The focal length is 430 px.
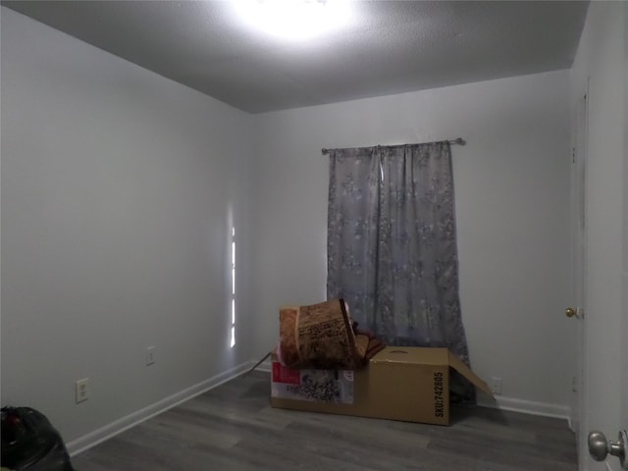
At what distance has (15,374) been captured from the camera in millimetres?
2195

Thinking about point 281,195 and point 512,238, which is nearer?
point 512,238

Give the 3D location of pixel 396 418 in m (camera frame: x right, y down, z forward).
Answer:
(0.56, 1.24, 2.93)

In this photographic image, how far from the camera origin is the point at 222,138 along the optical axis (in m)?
3.75

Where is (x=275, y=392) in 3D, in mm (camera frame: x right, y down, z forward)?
(-284, 1145, 3156)

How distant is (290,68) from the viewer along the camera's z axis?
2961mm

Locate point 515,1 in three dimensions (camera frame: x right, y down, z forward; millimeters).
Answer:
(979, -1136, 2094)

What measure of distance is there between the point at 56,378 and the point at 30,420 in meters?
0.33

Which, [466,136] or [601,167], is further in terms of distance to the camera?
[466,136]

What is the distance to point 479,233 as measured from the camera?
3.22 m

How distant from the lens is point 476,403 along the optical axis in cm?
319

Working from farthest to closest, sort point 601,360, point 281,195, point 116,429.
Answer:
point 281,195 > point 116,429 > point 601,360

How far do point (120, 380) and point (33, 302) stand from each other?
2.64 ft

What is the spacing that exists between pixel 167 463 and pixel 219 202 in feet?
6.63

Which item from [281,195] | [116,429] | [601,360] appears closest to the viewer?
[601,360]

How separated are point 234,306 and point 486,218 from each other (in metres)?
2.25

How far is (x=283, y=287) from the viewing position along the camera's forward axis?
13.0ft

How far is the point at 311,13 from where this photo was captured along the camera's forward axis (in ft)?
7.25

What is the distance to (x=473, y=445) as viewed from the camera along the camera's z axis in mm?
2590

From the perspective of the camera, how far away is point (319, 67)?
9.64 feet

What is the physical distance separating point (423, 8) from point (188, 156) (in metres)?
2.02

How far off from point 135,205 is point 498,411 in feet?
9.58

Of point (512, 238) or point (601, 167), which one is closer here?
point (601, 167)
